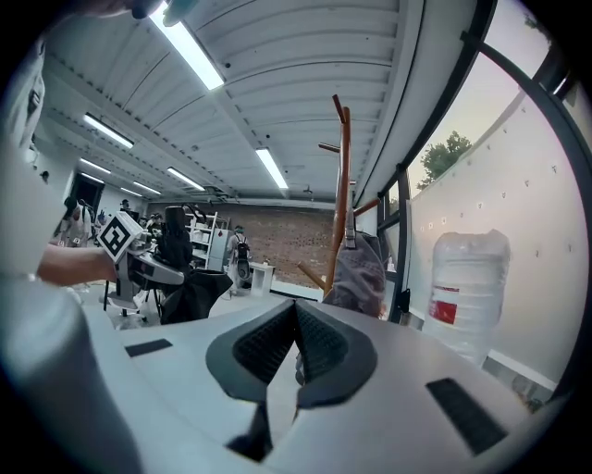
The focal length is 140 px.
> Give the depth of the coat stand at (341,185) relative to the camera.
Close to 0.337 meters.
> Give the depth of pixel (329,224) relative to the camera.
Close to 3.810 meters.
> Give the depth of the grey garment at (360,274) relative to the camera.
Close to 0.235 meters.
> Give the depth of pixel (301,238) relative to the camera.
Close to 3.910 meters.
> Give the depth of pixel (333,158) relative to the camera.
Close to 2.283 meters.
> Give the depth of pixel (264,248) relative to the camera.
Close to 4.087 meters.
